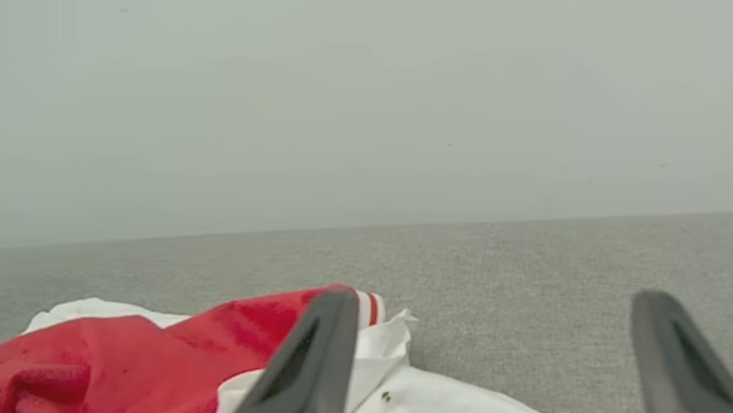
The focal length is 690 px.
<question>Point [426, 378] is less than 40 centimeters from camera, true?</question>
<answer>Yes</answer>
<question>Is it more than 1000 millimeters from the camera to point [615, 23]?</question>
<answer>No</answer>
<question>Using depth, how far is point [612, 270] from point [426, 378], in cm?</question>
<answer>Approximately 17 centimeters.</answer>
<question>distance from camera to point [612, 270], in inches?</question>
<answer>Approximately 15 inches.</answer>
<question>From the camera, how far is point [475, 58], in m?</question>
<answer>Point [475, 58] sits about 0.63 meters away.</answer>
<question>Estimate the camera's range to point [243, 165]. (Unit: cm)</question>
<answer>Close to 72 centimeters.</answer>
